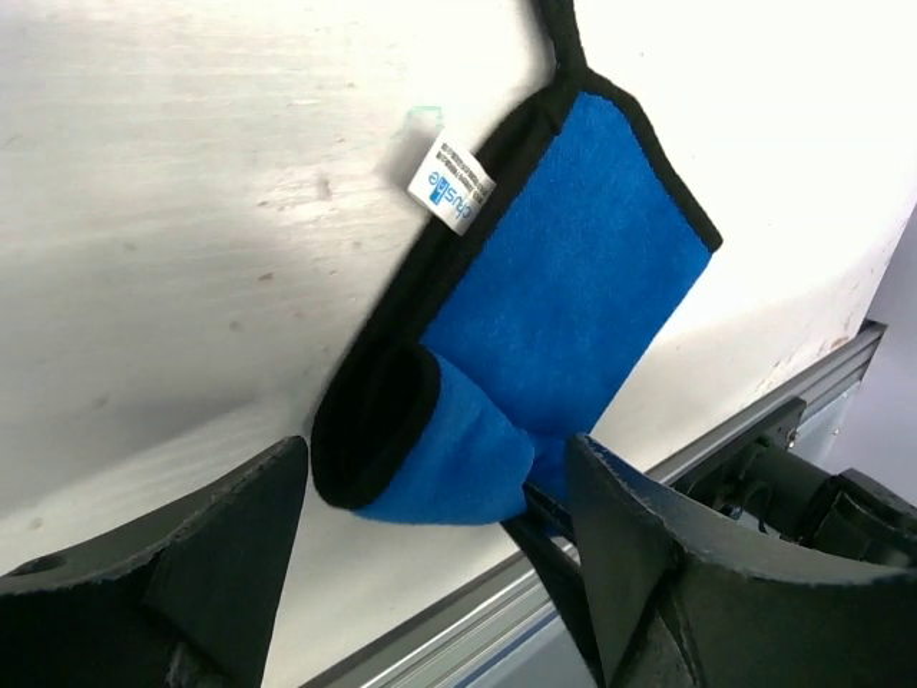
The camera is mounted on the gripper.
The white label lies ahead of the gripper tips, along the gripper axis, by 75 mm.
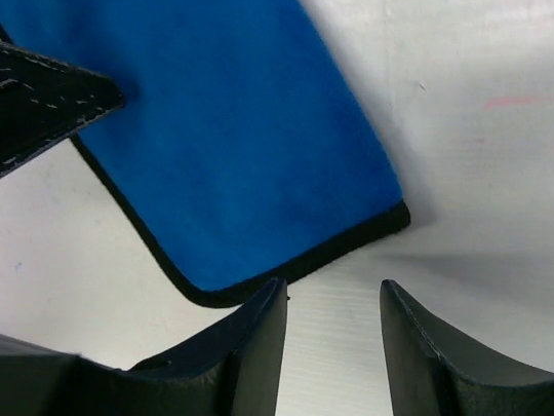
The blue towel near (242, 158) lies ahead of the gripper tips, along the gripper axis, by 56 mm.
